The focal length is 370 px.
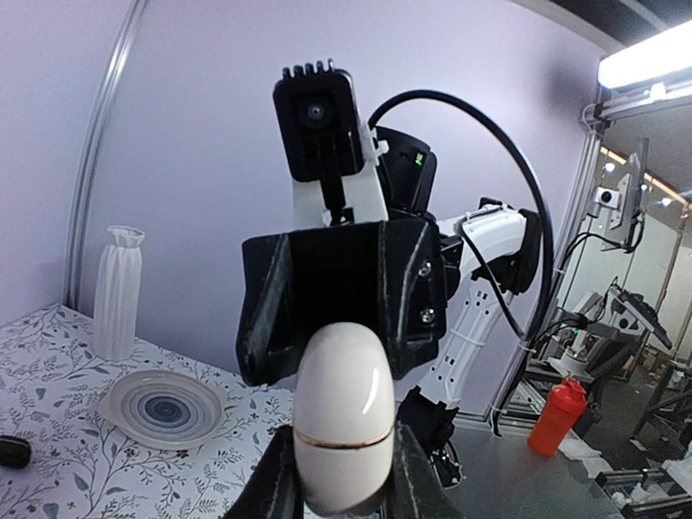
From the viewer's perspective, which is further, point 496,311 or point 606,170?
point 606,170

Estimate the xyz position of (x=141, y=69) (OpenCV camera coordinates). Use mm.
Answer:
(-432, -396, 642)

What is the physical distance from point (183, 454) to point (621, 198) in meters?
0.918

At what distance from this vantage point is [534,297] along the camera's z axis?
71.7 centimetres

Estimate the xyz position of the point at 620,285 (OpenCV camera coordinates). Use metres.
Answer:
(0.645, 0.073, 0.689)

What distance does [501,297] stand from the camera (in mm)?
467

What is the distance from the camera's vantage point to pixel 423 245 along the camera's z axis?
14.6 cm

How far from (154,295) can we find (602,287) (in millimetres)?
1004

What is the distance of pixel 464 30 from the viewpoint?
624mm

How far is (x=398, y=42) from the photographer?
2.075ft

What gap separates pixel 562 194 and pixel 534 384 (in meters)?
0.690

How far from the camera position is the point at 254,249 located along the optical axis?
0.159 m

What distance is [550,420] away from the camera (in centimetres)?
64.1

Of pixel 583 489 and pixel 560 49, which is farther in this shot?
pixel 560 49

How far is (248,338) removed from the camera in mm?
105

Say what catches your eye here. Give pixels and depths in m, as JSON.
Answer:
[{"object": "white vase", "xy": [117, 291], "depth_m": 0.545}]

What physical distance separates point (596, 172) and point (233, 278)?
2.601ft
